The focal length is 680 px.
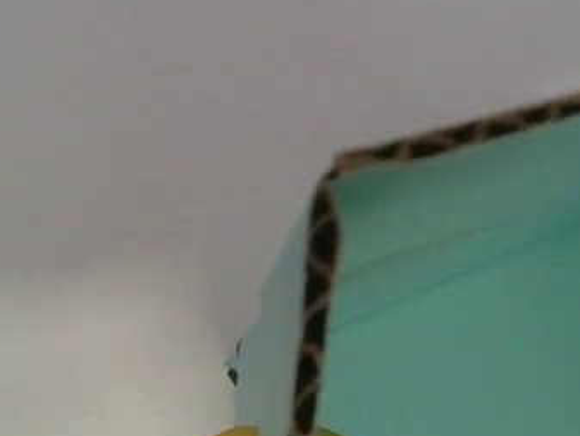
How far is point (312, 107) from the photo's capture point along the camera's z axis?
0.855ft

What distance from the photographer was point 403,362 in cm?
23.6

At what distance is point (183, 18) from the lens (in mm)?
257

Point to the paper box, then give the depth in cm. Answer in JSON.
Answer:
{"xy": [498, 369], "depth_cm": 24.4}

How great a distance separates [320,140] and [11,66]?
115 mm

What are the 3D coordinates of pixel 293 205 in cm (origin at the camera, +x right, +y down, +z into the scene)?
(0.1, -0.4, 24.8)

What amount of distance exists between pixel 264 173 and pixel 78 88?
2.88 inches

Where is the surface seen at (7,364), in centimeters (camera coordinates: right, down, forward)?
(-8.9, 4.6, 20.9)

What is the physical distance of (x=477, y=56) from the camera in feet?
0.943

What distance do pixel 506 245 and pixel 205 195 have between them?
0.367 ft

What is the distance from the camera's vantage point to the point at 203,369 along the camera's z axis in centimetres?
22.4

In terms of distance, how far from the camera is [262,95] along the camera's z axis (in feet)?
0.841

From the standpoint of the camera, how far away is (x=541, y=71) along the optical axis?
0.294 m

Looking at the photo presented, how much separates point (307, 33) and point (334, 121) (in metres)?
0.038

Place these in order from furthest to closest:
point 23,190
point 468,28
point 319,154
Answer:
point 468,28
point 319,154
point 23,190

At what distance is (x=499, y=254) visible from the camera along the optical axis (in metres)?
0.252

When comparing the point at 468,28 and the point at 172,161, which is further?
the point at 468,28

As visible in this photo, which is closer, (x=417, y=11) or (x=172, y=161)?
(x=172, y=161)
